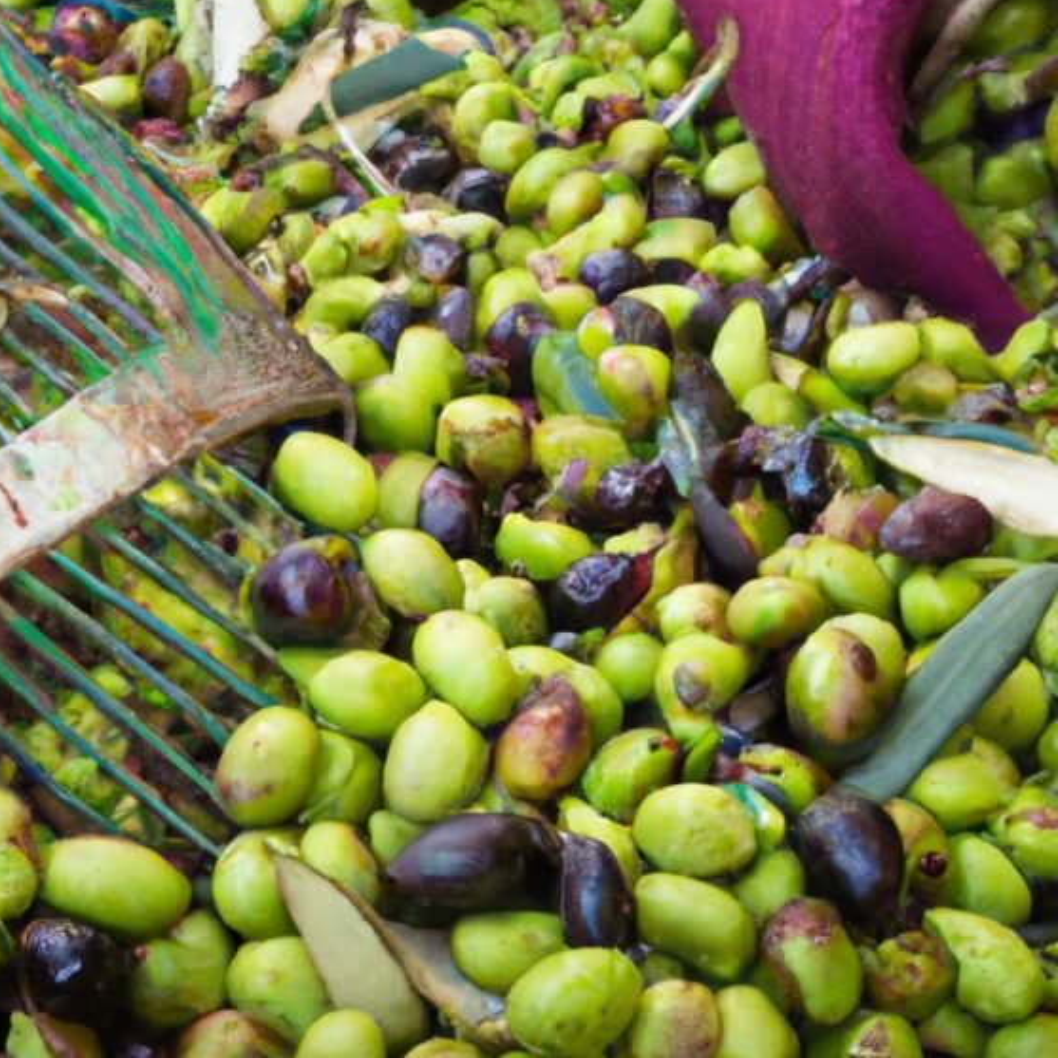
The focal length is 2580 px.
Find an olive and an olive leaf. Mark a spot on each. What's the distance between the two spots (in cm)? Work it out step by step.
Olive: at (473, 867), depth: about 39.1 cm
Olive leaf: at (384, 962), depth: about 39.4 cm
Offset in the image plane: about 2.0 cm
Depth offset = 39.4 - 39.1 = 0.3 cm
Total distance = sqrt(offset in the image plane^2 + depth offset^2) = sqrt(2.0^2 + 0.3^2) = 2.0 cm
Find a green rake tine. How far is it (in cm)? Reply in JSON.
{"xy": [76, 737], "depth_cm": 41.8}
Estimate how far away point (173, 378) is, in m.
0.455
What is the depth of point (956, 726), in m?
0.418
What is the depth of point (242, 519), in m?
0.454
